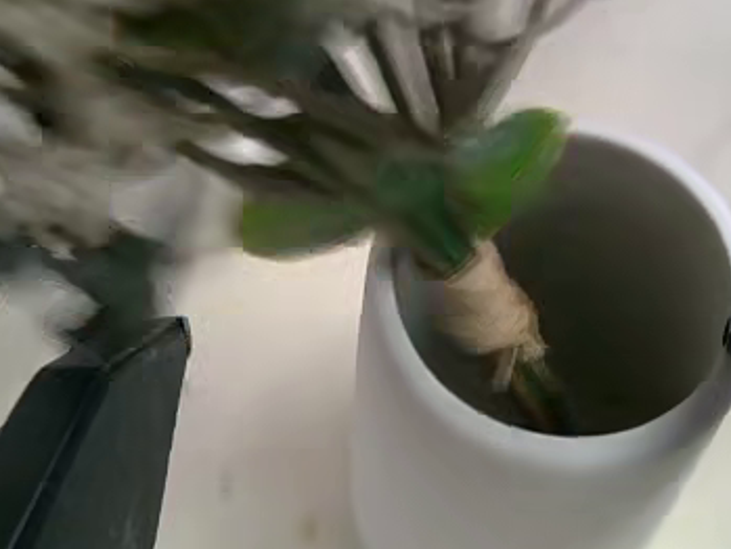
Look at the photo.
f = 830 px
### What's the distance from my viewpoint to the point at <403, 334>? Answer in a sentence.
It's about 132 millimeters away.

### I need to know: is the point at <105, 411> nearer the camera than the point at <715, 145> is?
Yes

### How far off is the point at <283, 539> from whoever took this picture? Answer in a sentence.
I'd estimate 235 millimeters.

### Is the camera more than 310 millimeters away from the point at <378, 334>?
No

